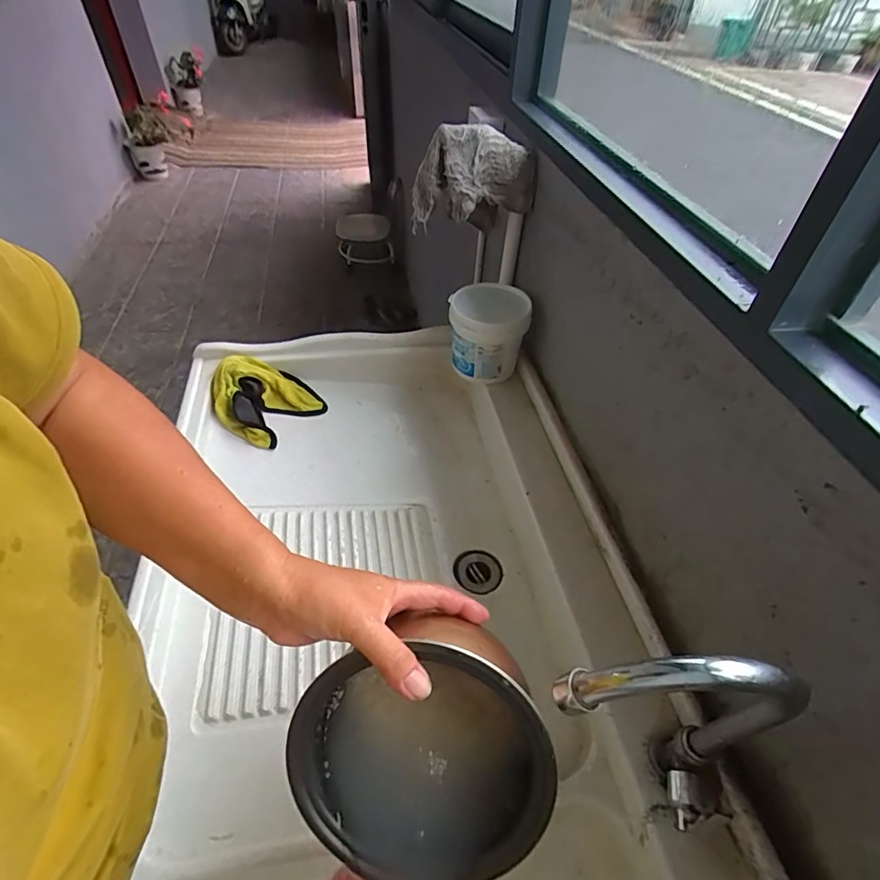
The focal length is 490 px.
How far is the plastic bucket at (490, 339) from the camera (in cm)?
81.7
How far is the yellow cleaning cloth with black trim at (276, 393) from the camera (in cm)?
80.2
